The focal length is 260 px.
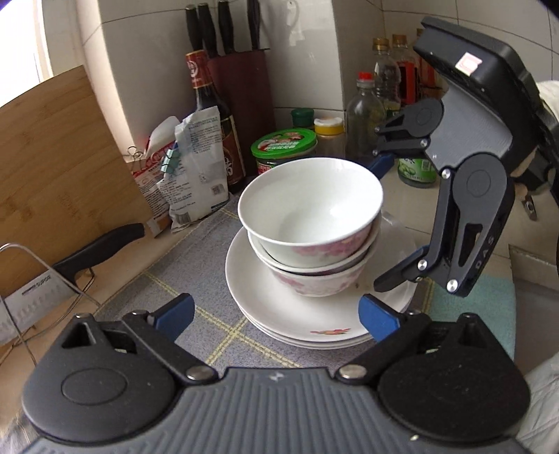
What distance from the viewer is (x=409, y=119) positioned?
186 millimetres

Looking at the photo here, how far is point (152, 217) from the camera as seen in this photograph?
328 millimetres

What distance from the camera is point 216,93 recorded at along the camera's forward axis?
352 millimetres

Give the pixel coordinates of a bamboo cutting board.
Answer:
[52, 168]

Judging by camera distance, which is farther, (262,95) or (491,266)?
(262,95)

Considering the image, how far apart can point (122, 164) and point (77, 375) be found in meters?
0.317

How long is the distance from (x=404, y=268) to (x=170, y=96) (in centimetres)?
44.1

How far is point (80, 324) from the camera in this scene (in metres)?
0.071

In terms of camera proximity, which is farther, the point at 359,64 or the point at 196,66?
the point at 359,64

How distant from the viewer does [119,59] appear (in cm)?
28.4

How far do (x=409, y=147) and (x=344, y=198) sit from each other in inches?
2.91

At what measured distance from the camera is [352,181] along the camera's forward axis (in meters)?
0.214

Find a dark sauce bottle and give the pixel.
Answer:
(232, 145)

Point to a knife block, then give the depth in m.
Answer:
(241, 94), 0.391 m

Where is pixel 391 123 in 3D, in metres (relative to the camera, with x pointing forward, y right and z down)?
(0.209, 0.107, -0.104)

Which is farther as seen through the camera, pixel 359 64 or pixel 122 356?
pixel 359 64

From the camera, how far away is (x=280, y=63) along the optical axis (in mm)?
407

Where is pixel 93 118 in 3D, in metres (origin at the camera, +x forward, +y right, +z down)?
(0.253, -0.237, -0.152)

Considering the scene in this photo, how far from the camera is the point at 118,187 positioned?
289mm

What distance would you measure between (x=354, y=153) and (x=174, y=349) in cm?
42.2
